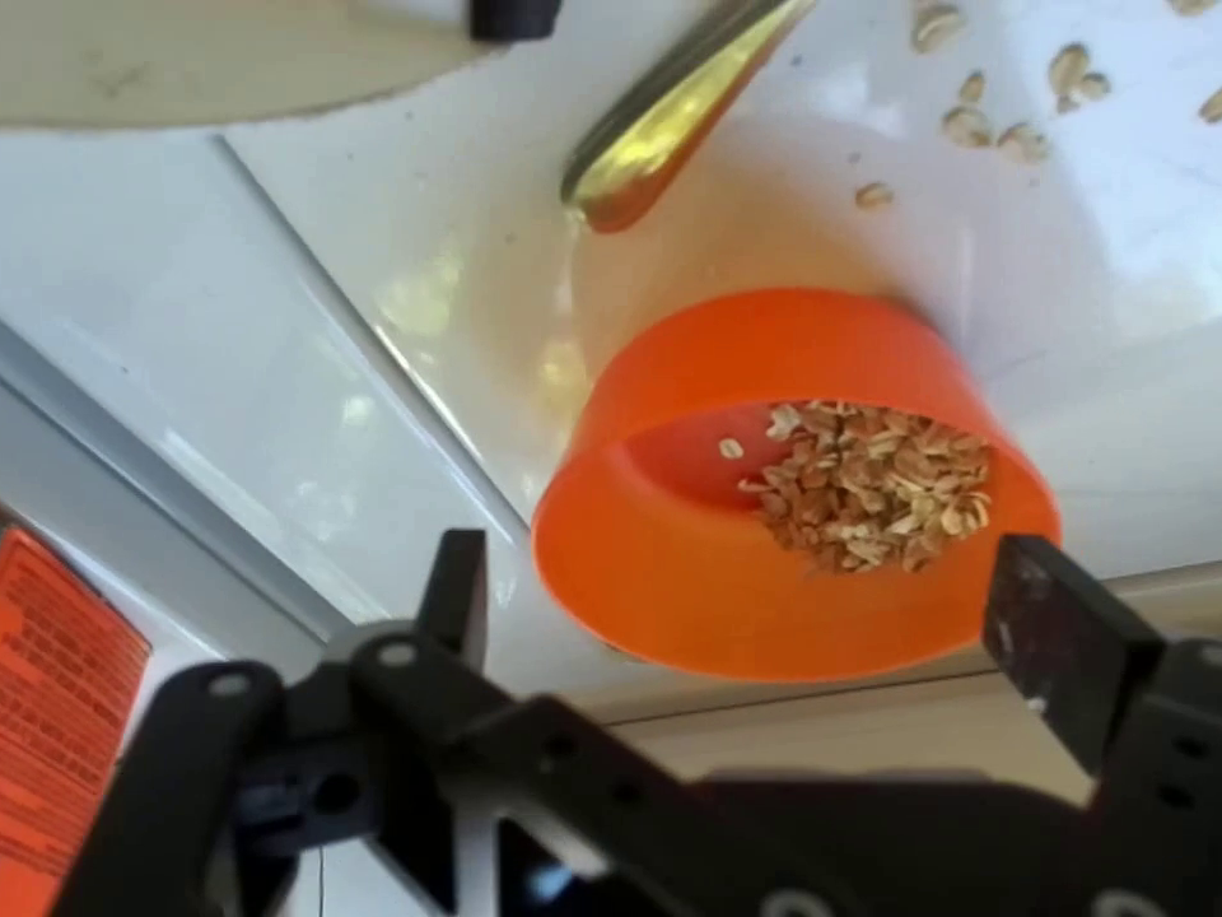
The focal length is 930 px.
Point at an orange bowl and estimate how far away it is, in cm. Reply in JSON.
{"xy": [661, 562], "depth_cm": 27.0}
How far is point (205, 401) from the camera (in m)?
0.262
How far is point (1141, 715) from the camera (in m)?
0.096
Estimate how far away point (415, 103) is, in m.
0.187
